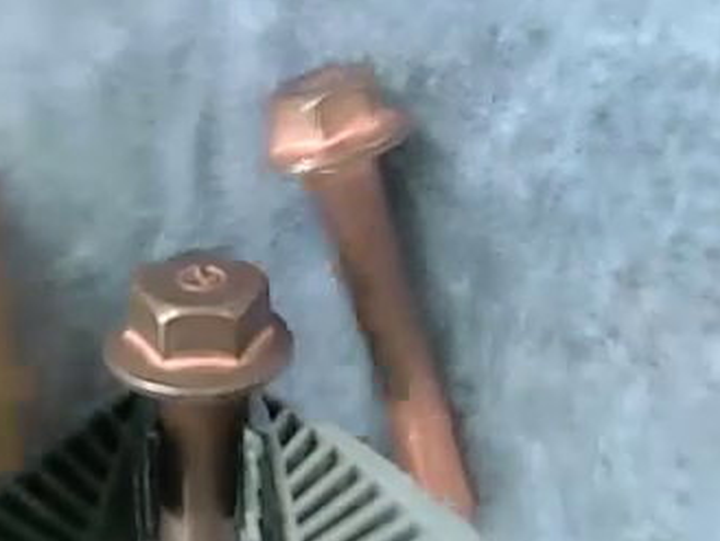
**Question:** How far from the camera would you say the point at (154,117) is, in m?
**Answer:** 0.136 metres.

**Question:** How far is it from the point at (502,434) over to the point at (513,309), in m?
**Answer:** 0.020 metres.

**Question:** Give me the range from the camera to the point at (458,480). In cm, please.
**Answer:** 15.0 centimetres.

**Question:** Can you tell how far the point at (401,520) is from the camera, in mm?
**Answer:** 100 millimetres.

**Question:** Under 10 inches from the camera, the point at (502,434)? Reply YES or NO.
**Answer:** YES.

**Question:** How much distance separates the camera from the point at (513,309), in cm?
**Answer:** 14.5 centimetres.

